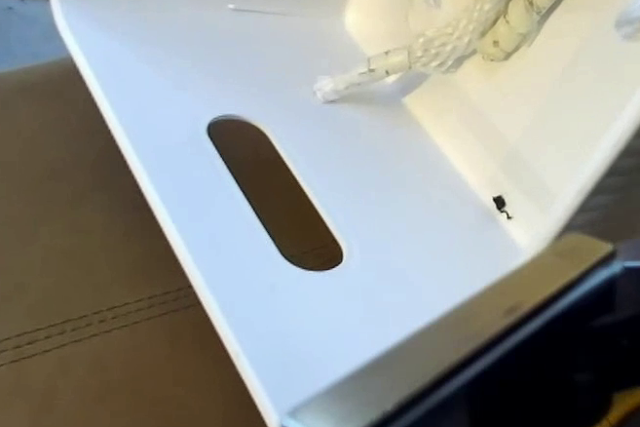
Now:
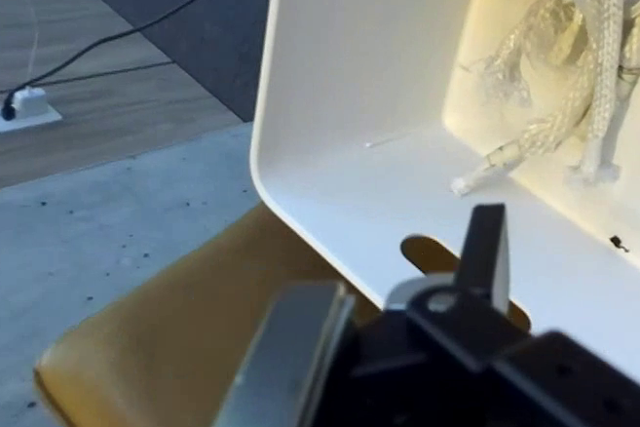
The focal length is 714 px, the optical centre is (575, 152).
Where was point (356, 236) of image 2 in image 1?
[143, 90]
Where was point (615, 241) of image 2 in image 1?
[498, 202]
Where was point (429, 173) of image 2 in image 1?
[293, 58]
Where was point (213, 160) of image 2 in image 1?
hidden
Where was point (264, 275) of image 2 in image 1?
[42, 127]
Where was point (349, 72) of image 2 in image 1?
out of view
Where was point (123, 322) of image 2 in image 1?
out of view
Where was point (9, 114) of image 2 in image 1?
out of view
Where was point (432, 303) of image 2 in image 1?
on the gripper
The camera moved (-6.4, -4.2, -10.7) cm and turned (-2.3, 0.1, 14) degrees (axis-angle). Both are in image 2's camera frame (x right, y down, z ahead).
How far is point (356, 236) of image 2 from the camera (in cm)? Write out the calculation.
Match in image 1: (143, 90)
Lens distortion: small
Corrected for the turn = (143, 90) rotated by (2.3, -0.1, -14) degrees = (135, 168)
Disparity in x = 135 − 356 = -221 px
Pixels from centre = 135 − 575 = -440 px
Depth = (focal length × move right − pixels from centre × move ahead) ÷ disparity = (714 × (-6.4) − (-440) × (-10.7)) ÷ (-221) = (-4569.6 − 4708) ÷ (-221) = -9277.6 ÷ (-221) = 42.0 cm
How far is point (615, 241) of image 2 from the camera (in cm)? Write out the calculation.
Match in image 1: (498, 202)
Lens distortion: small
Corrected for the turn = (498, 202) rotated by (2.3, -0.1, -14) degrees = (508, 191)
Disparity in x = 508 − 615 = -107 px
Pixels from centre = 508 − 575 = -67 px
Depth = (focal length × move right − pixels from centre × move ahead) ÷ disparity = (714 × (-6.4) − (-67) × (-10.7)) ÷ (-107) = (-4569.6 − 716.9) ÷ (-107) = -5286.5 ÷ (-107) = 49.4 cm
